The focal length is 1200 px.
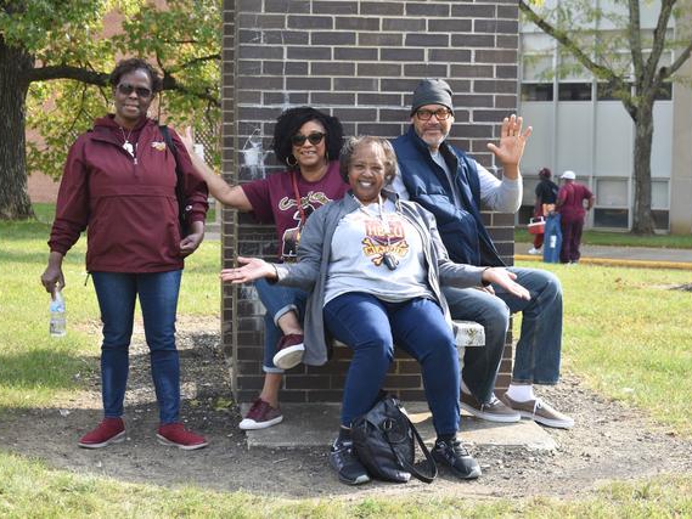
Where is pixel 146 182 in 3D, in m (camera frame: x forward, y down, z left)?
(5.83, -0.37, 0.97)

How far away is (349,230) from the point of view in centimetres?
578

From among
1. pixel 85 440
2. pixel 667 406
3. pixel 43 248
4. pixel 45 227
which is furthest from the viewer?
pixel 45 227

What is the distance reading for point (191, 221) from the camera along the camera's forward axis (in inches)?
239

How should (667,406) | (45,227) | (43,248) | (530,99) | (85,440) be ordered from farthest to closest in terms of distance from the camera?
1. (530,99)
2. (45,227)
3. (43,248)
4. (667,406)
5. (85,440)

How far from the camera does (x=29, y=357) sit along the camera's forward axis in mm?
8121

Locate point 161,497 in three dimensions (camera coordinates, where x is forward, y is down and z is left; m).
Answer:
(4.91, 0.98, 0.76)

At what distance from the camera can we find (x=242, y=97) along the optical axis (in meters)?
6.59

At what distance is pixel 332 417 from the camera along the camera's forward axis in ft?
21.2

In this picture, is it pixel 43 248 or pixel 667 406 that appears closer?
pixel 667 406

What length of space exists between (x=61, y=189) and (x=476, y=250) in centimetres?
216

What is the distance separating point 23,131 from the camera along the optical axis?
24744 mm

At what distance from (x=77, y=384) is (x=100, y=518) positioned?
9.73 feet

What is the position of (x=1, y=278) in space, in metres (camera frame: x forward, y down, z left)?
(12.51, 0.20, 3.61)

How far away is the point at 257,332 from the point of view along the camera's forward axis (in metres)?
6.77

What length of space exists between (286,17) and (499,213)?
1640mm

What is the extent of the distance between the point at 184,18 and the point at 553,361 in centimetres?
1817

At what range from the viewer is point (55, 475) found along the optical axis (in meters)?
5.03

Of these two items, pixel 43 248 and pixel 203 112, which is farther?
pixel 203 112

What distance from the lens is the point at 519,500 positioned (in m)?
5.04

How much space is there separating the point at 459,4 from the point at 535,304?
68.8 inches

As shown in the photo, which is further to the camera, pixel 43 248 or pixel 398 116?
pixel 43 248

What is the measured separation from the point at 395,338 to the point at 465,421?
101cm
